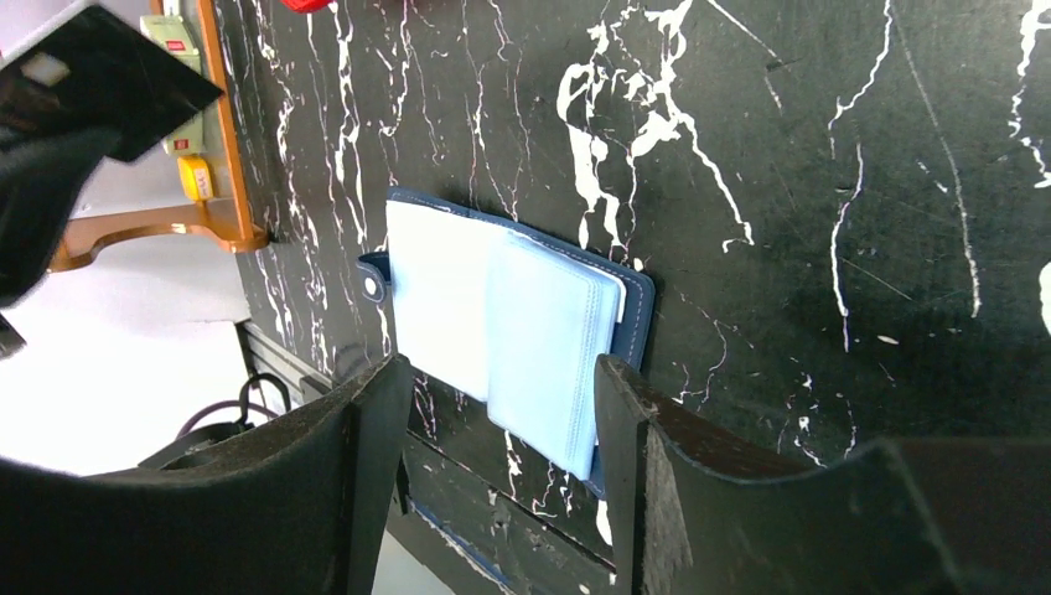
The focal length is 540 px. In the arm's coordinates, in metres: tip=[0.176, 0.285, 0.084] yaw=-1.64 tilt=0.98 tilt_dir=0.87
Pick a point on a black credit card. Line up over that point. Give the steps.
Black credit card: pixel (89, 74)
Spot straight below the gripper: (646, 310)
Error right in the image: about -0.138 m
Error up in the image: about 0.079 m
Image right, in the arm's axes = (cos(yaw), sin(yaw)) = (cos(-1.64), sin(-1.64)) = (-0.069, -0.998)
Image up, in the arm's axes = (-sin(yaw), cos(yaw)) = (0.998, -0.069)
Move = error right * image right + error up * image up = -0.138 * (-0.069, -0.998) + 0.079 * (0.998, -0.069) = (0.088, 0.132) m
Target = tip + move = (0.176, 0.285) + (0.088, 0.132) = (0.264, 0.417) m
Length of the move = sqrt(0.088^2 + 0.132^2) = 0.159 m
Lined up already (within 0.02 m)? 0.159 >= 0.02, so no
